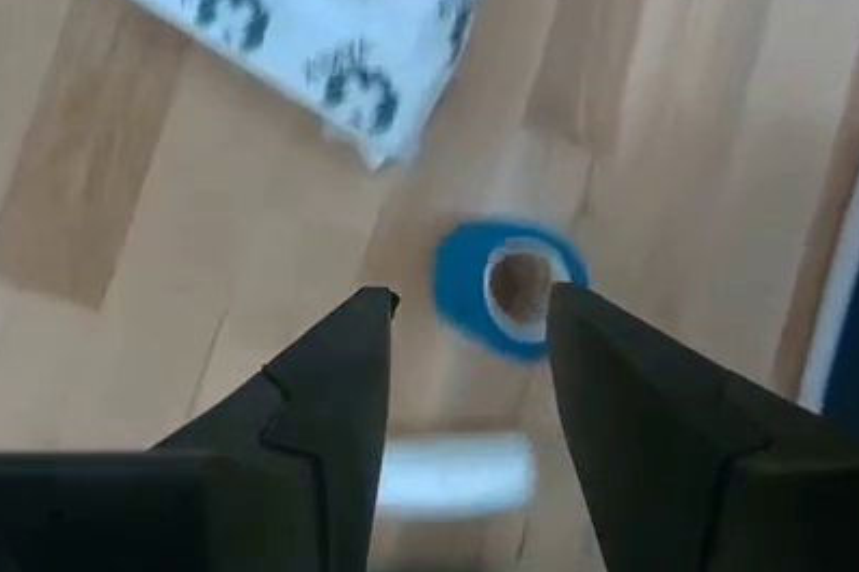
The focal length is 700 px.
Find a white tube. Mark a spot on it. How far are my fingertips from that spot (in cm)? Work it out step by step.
Where the fingertips would meet: at (471, 310), depth ≈ 10.9 cm
White tube: at (456, 471), depth ≈ 25.0 cm
Ahead = object depth - fingertip depth = 25.0 - 10.9 = 14.1 cm
Right of the fingertips ≈ 0.8 cm
Down from the fingertips ≈ 8.2 cm
Total distance = √(ahead² + right² + down²) = √(14.1² + 0.8² + 8.2²) = 16.3 cm
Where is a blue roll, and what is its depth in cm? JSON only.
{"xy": [503, 292], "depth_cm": 23.1}
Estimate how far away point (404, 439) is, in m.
0.27
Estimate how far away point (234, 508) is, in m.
0.04
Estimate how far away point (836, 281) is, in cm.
28.1
